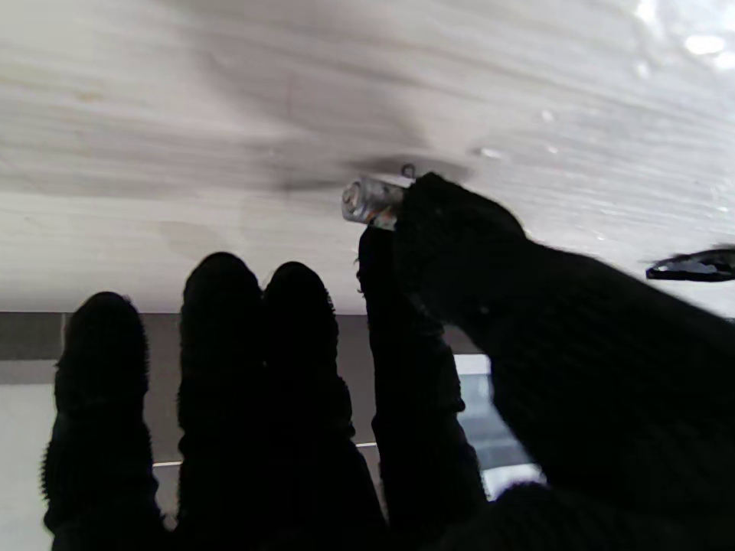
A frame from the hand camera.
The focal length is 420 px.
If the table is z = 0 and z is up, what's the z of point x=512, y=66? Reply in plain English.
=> Its height is 0.0 inches.
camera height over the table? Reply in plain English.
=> The camera is at 1.7 inches.
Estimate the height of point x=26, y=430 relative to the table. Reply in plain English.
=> It's 4.0 inches up.
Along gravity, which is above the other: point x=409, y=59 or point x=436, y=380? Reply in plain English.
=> Point x=436, y=380 is higher.
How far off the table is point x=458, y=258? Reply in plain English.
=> It's 1.1 inches up.
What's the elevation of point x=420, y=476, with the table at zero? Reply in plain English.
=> Its height is 2.8 inches.
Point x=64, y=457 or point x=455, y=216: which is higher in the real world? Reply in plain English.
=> Point x=64, y=457 is higher.
